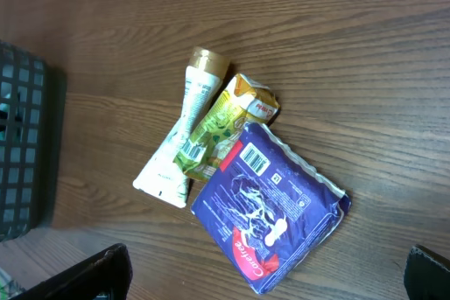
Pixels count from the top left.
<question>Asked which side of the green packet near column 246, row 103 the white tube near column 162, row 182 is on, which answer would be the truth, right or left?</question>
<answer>left</answer>
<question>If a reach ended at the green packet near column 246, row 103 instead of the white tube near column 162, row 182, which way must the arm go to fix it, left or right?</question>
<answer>left</answer>
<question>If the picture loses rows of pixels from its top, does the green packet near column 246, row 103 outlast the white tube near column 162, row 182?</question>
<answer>no</answer>
